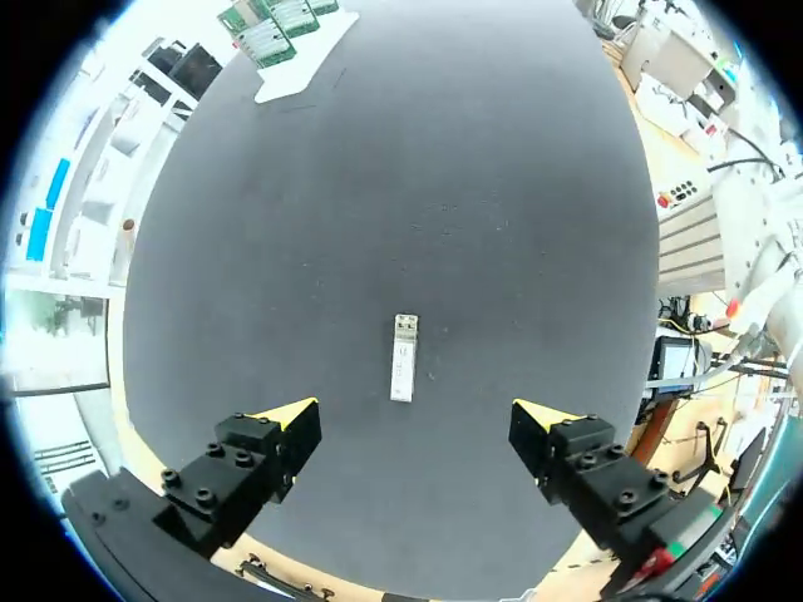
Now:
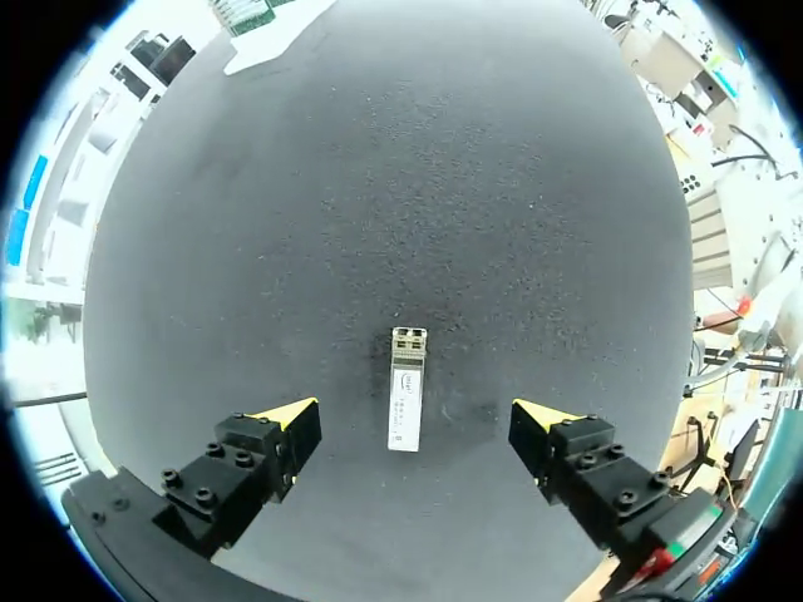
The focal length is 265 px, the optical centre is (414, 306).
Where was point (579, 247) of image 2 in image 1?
[557, 253]
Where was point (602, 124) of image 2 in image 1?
[594, 139]
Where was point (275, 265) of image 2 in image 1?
[307, 263]
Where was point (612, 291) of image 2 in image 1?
[588, 291]
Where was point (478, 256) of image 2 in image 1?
[468, 260]
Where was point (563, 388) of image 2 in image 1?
[539, 372]
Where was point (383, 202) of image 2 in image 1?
[394, 215]
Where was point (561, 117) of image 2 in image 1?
[552, 135]
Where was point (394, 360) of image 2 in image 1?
[396, 337]
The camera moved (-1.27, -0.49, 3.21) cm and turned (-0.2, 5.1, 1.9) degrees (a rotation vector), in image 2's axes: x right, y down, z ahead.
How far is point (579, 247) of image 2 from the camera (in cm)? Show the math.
In image 1: (557, 253)
Lens distortion: too large to triangulate
Depth ~ 11.4 cm
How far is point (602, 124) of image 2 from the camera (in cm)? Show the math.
In image 1: (594, 139)
Lens distortion: too large to triangulate
Depth ~ 12.0 cm
